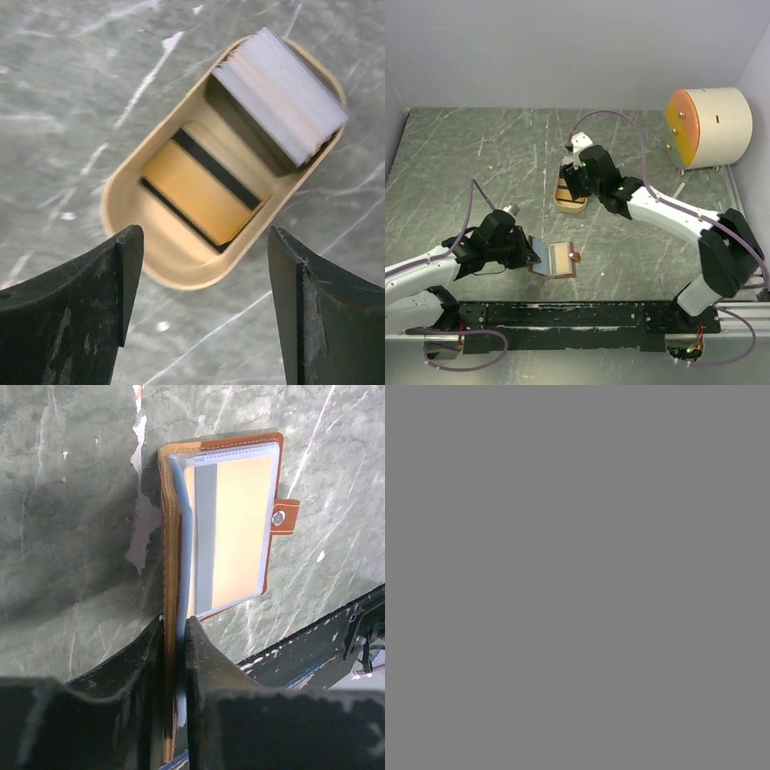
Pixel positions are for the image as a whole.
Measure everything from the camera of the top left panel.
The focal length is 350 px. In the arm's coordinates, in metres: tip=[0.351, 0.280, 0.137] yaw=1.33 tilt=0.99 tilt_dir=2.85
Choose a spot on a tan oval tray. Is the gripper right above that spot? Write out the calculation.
Tan oval tray: pixel (128, 201)
Going straight down, the gripper lands at: (199, 233)
Error right in the image: about -0.054 m
Error up in the image: about 0.024 m
Image right, in the arm's axes = (cos(yaw), sin(yaw)) = (cos(1.33), sin(1.33)) = (0.238, 0.971)
Image up, in the arm's axes = (-sin(yaw), cos(yaw)) = (-0.971, 0.238)
Move = error right * image right + error up * image up = -0.054 * (0.238, 0.971) + 0.024 * (-0.971, 0.238) = (-0.036, -0.047) m
Target = tip + move = (0.351, 0.280) + (-0.036, -0.047) = (0.315, 0.233) m
Length of the move = sqrt((-0.036)^2 + (-0.047)^2) = 0.059 m
Lined up (within 0.02 m)? 0.059 >= 0.02, so no
